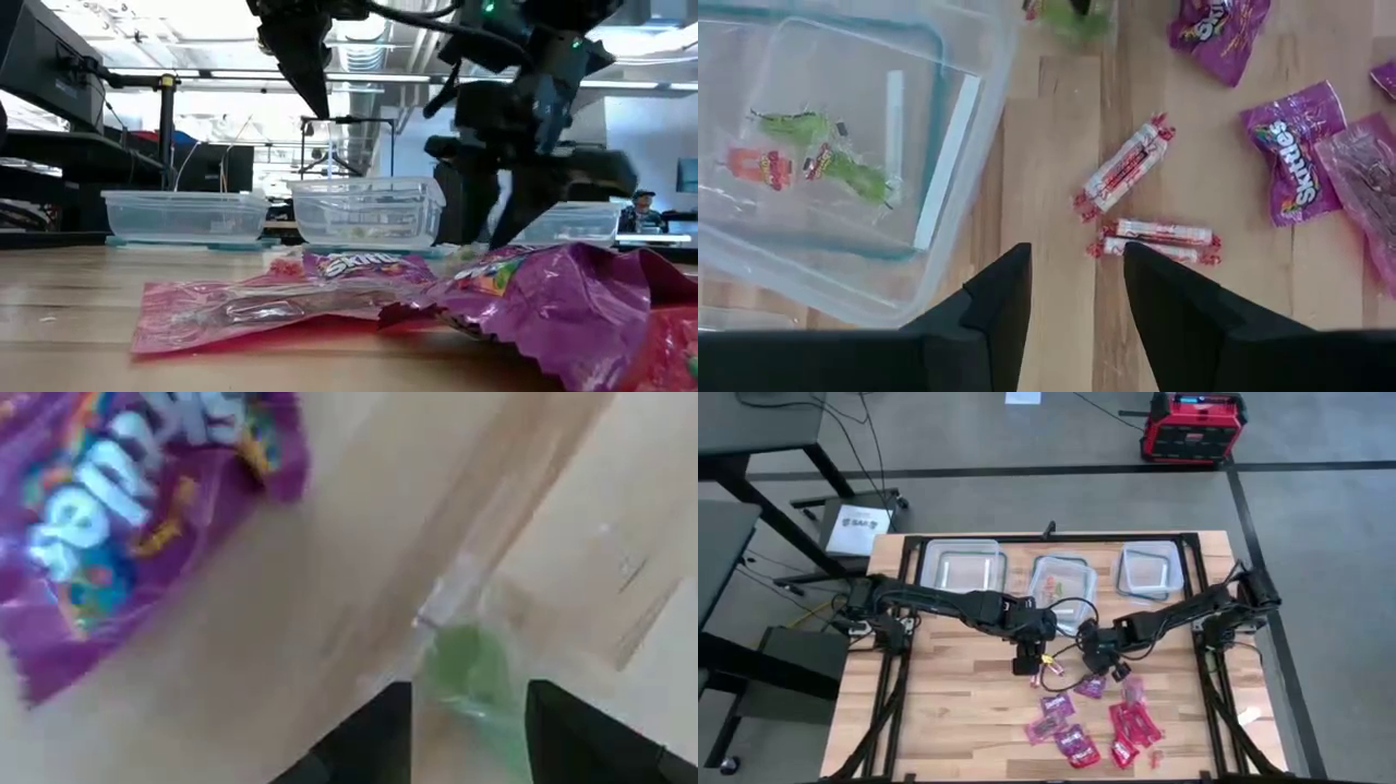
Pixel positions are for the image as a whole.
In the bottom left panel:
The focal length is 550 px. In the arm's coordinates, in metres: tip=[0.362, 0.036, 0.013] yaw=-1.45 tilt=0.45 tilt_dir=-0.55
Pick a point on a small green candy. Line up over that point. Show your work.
Small green candy: pixel (474, 679)
Spot straight below the gripper: (446, 692)
Offset right in the image ≈ 0.006 m
Offset up in the image ≈ 0.002 m
Image right, in the arm's axes = (cos(yaw), sin(yaw)) = (cos(-1.45), sin(-1.45)) = (0.121, -0.993)
Image up, in the arm's axes = (-sin(yaw), cos(yaw)) = (0.993, 0.121)
Move = offset right × image right + offset up × image up = 0.006 × (0.121, -0.993) + 0.002 × (0.993, 0.121) = (0.003, -0.006) m
Target = tip + move = (0.362, 0.036) + (0.003, -0.006) = (0.365, 0.030) m
Length of the move = √(0.003² + (-0.006)²) = 0.007 m
Lined up to begin with (within 0.02 m)? 0.007 < 0.02, so yes
